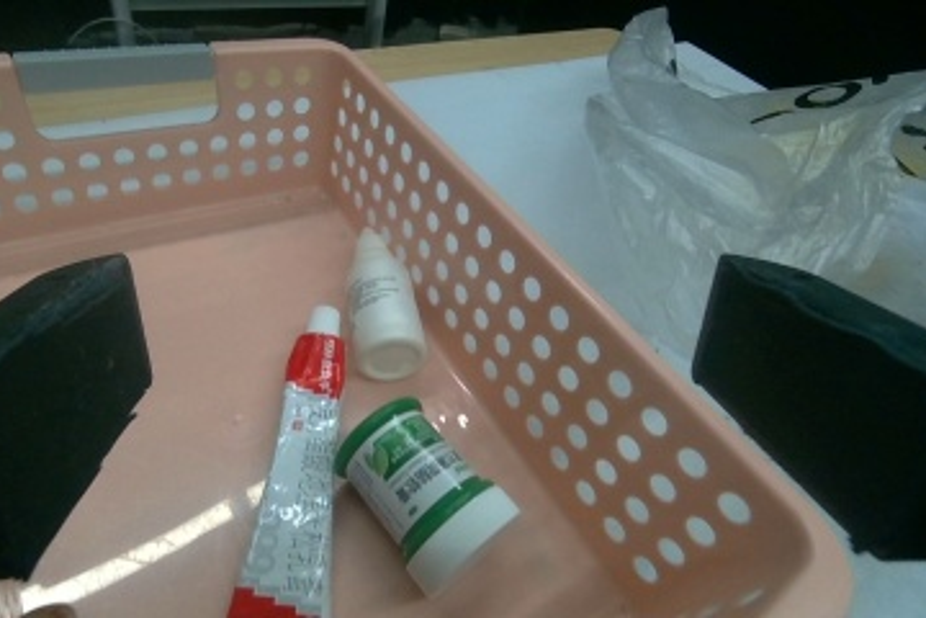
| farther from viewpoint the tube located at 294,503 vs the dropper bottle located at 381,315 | the dropper bottle |
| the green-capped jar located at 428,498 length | 53 mm |
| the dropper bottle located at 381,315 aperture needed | 29 mm |
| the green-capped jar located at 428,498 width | 33 mm |
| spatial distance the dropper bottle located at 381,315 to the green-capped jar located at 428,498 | 82 mm |
